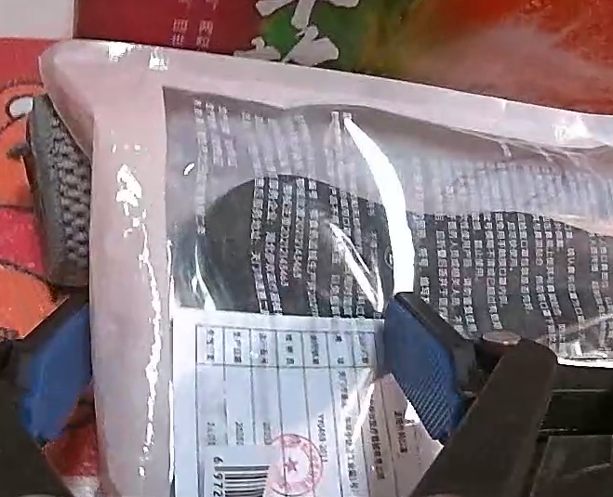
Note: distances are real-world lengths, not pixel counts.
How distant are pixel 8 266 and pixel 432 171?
0.415 feet

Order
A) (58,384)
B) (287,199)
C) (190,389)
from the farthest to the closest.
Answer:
(287,199)
(190,389)
(58,384)

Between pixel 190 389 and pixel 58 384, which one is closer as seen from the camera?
pixel 58 384

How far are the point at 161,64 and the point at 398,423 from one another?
0.343ft

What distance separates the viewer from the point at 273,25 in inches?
7.12

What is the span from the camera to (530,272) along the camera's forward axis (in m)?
0.183

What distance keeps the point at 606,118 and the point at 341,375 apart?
5.48 inches

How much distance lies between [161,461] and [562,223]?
12.8 cm

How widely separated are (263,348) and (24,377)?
0.058 meters

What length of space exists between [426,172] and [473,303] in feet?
0.121

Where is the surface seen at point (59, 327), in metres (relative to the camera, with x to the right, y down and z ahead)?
(-0.045, 0.015, 0.122)

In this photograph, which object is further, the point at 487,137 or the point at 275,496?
the point at 487,137

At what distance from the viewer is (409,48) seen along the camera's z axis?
195 mm

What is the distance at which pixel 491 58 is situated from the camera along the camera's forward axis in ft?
0.671

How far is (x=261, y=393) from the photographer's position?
14.4cm

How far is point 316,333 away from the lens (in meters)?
0.153

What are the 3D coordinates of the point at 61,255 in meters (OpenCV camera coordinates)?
(-0.065, 0.003, 0.179)

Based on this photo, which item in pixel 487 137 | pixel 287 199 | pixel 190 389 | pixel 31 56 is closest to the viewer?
pixel 190 389

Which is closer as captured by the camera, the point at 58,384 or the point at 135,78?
the point at 58,384

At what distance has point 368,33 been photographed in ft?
0.618

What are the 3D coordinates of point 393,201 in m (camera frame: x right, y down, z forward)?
(0.022, -0.012, 0.174)

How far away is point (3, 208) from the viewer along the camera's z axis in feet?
0.684

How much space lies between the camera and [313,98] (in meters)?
0.179
